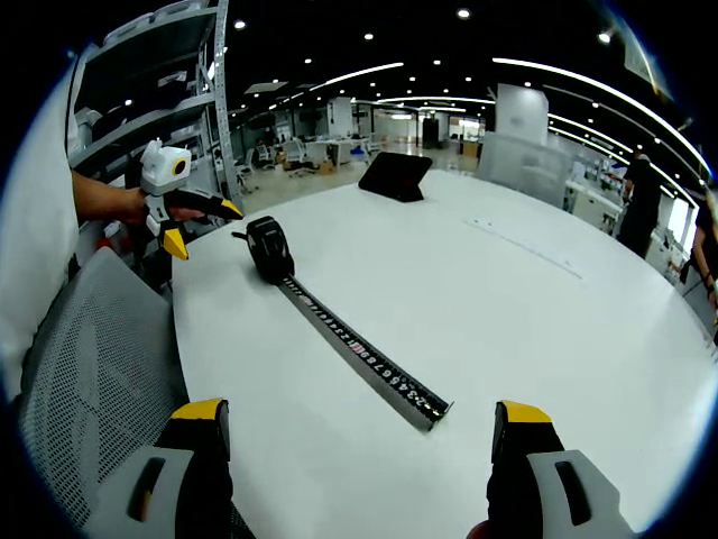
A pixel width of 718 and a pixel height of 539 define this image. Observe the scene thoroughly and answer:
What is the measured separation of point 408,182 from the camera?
22.81 inches

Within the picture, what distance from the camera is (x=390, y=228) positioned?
44.5 cm

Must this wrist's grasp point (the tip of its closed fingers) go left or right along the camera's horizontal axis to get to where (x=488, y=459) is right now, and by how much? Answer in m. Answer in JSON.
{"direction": "right", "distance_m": 0.099}

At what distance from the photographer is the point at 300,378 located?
207mm

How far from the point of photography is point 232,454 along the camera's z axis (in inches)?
5.57

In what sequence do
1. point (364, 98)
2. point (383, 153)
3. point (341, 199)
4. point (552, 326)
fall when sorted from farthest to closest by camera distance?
1. point (364, 98)
2. point (383, 153)
3. point (341, 199)
4. point (552, 326)

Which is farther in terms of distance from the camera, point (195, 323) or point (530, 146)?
point (530, 146)

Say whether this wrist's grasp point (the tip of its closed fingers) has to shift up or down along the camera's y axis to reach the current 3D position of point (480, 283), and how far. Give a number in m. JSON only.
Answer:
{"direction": "up", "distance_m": 0.064}

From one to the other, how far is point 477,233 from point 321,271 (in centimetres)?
31.3

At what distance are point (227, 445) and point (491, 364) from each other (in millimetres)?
233

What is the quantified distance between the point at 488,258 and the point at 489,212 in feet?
0.786

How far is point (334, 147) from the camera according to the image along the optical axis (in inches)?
161.24

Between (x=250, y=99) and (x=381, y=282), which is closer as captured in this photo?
(x=381, y=282)

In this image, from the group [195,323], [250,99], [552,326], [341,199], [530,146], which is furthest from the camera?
[250,99]

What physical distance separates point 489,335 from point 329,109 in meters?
6.290

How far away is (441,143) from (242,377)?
6.354m

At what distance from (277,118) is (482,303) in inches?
249.97

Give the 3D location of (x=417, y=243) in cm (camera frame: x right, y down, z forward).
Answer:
(9.5, -7.2, 39.6)

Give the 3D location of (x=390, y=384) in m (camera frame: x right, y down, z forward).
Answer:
(0.024, 0.085, 0.190)

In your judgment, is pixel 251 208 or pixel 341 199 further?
pixel 251 208

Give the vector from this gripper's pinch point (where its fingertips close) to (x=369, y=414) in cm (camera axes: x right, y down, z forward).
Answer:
(0.2, 4.7, 5.3)

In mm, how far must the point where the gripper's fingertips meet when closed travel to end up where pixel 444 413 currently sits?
83

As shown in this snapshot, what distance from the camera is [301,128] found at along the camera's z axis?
4912 mm

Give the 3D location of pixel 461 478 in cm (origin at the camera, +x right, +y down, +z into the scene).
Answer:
(7.7, 15.0, 12.6)

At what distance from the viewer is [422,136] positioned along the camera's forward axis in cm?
490.3

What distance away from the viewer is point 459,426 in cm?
16.3

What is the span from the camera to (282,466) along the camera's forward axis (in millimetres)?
139
